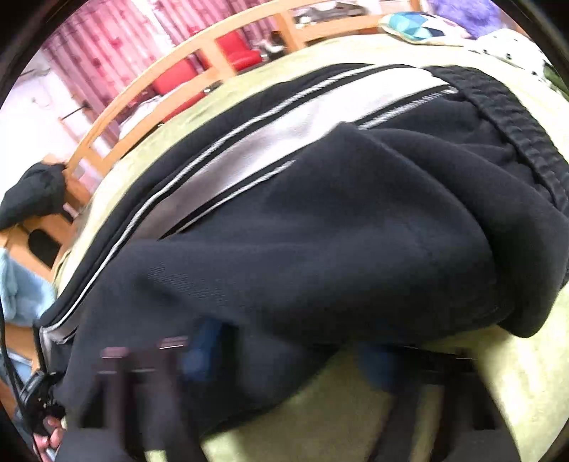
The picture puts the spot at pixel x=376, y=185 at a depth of 9.9 centimetres.
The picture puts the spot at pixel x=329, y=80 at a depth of 12.1 centimetres.
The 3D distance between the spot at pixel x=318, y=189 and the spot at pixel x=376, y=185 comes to 3.2 centimetres.
